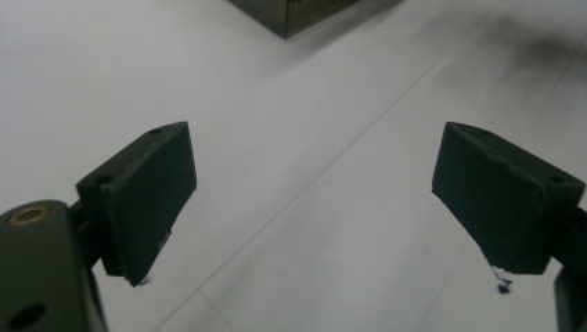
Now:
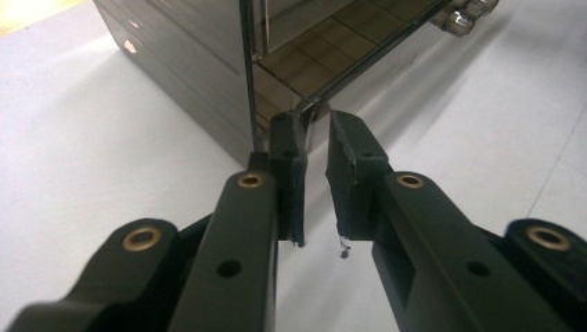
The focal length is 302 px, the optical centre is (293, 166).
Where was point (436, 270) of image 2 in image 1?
on the gripper
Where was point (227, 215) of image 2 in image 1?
on the gripper
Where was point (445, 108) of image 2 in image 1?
[392, 19]
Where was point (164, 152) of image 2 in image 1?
[227, 25]
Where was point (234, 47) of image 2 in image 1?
out of view
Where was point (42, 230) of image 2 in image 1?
[164, 51]
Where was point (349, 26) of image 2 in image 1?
out of view
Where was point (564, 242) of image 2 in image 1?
on the gripper
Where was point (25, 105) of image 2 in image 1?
out of view
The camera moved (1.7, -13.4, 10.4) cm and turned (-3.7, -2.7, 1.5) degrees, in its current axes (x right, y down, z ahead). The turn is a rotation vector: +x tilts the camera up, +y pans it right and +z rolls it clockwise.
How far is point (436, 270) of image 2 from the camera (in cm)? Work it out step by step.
Match in image 1: it moves with the camera, so can't triangulate
Depth ~ 5.3 cm
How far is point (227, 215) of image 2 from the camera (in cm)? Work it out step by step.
Match in image 1: it moves with the camera, so can't triangulate
Depth ~ 6.5 cm
